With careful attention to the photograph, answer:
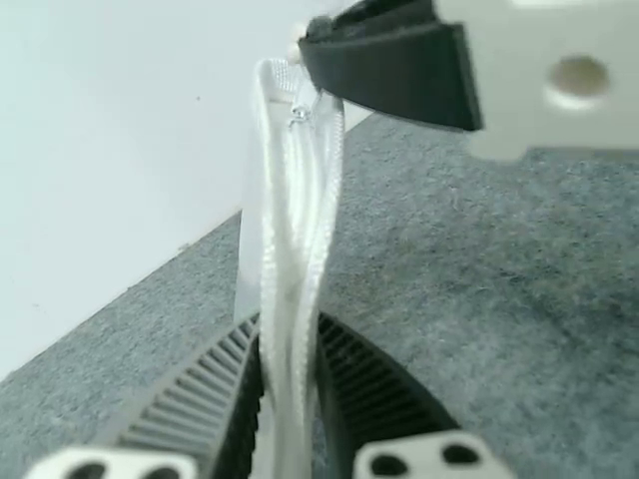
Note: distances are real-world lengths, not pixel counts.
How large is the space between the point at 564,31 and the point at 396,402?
6.8 centimetres

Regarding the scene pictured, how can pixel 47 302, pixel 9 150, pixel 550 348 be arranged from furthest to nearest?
1. pixel 47 302
2. pixel 9 150
3. pixel 550 348

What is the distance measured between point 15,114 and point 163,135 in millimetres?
125

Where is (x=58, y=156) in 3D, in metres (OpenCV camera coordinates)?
(-0.230, -0.076, 0.400)

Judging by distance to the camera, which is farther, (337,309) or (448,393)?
(337,309)

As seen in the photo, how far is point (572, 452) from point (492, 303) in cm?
9.5

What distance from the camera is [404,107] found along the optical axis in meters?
0.092

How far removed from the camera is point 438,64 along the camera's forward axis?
0.081 meters

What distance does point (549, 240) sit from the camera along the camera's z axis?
30.6 cm

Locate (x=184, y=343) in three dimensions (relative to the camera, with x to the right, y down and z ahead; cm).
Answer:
(-10.7, 8.1, 35.8)

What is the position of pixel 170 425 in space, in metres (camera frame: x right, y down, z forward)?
(-0.028, 0.034, 0.084)

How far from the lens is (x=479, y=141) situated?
0.271 feet

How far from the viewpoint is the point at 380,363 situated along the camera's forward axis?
9.9 cm

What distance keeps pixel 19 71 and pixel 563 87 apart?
0.423 metres

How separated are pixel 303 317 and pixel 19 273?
388 mm

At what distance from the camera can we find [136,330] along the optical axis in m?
0.392

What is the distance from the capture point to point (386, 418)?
84 millimetres

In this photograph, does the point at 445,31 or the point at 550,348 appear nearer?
the point at 445,31

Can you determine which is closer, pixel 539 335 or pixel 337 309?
pixel 539 335

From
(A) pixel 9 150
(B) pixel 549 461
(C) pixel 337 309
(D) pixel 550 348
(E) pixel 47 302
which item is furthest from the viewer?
(E) pixel 47 302

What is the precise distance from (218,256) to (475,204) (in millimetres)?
240

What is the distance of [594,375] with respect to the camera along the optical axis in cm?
22.8

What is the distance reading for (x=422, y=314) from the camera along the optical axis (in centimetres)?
29.3
